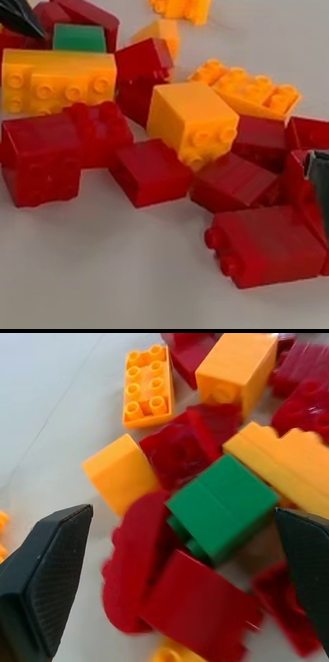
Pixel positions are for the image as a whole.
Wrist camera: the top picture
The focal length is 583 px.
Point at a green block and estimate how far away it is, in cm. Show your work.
Position in the image: (80, 39)
Edge pixels: (53, 36), (105, 39)
Apparent span = sqrt((105 - 53)^2 + (39 - 36)^2) = 52 px
True span ≈ 3.1 cm
Distance from the camera = focal length * true span / apparent span = 583 * 3.1 / 52 = 34.8 cm
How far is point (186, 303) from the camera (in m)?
0.228
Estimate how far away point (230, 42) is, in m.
0.436
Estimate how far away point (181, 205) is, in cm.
27.6
